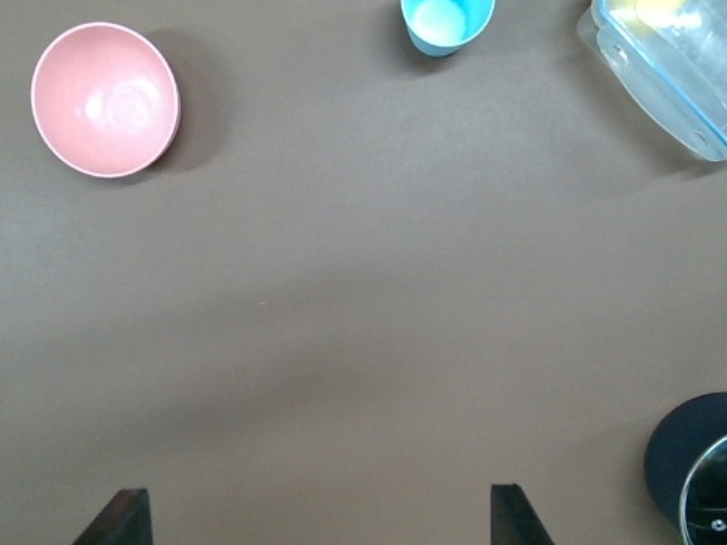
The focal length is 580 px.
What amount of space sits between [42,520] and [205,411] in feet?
0.77

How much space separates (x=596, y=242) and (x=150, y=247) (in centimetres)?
45.1

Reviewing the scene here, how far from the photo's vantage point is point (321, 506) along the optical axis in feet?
2.05

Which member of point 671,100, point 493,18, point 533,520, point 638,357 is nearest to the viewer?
point 533,520

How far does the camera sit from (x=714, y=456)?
1.792 ft

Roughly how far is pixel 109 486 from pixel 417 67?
551 millimetres

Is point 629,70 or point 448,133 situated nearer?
point 629,70

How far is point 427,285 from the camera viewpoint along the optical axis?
586 mm

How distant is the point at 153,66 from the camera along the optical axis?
54.5 cm

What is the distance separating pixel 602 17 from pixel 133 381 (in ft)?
1.86

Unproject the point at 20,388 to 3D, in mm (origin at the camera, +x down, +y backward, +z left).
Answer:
(126, -618, 372)

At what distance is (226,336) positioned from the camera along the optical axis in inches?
23.67

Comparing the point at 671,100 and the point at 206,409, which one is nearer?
the point at 671,100

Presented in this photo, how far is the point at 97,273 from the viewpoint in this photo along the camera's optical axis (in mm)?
597

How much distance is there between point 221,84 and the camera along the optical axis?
0.57 metres

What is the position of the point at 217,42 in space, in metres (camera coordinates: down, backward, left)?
(-0.223, -0.561, 0.142)

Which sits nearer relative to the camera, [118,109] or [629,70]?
[629,70]

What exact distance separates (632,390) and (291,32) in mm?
496

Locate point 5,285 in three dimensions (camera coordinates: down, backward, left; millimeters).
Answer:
(14, -602, 377)

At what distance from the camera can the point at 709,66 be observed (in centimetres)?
49.0

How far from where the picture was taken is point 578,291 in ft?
1.91

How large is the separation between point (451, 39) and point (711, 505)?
0.52 m

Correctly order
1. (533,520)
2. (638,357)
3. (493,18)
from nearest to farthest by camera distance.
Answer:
(533,520)
(493,18)
(638,357)
